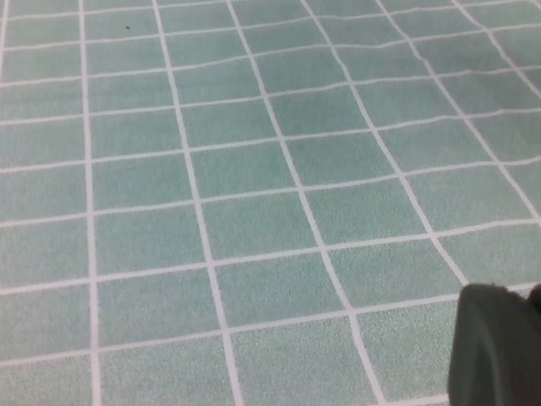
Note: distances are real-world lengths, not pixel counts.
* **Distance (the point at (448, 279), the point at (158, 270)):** 11.6 cm
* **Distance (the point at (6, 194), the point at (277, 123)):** 13.7 cm
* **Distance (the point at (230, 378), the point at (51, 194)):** 13.1 cm
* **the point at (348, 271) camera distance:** 30.7 cm
